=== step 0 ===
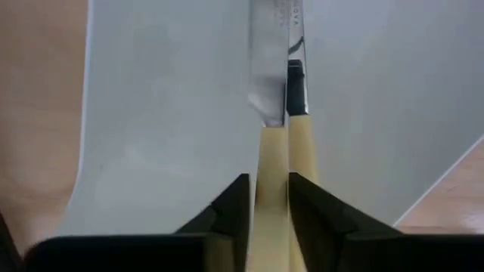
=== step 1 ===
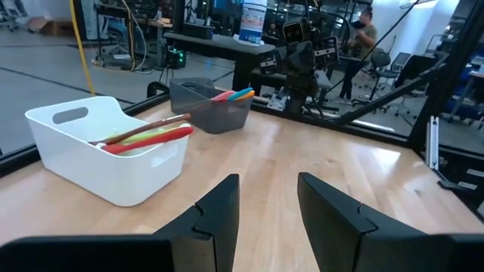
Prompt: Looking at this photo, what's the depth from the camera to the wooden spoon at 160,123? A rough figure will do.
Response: 409 mm

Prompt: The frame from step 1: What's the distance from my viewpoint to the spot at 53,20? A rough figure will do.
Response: 4491 mm

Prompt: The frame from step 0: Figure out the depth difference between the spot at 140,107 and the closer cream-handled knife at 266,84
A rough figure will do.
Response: 49 mm

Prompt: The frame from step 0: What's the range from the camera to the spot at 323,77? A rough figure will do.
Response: 153 mm

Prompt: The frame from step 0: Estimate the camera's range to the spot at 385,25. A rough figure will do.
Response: 140 mm

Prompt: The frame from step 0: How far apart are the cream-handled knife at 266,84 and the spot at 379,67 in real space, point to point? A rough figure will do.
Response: 98 mm

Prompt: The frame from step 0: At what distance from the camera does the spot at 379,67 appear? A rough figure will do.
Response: 155 mm

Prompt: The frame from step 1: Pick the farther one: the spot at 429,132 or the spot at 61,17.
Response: The spot at 61,17

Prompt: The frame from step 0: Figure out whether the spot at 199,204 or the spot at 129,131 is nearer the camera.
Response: The spot at 129,131

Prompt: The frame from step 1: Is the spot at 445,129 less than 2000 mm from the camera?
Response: Nope

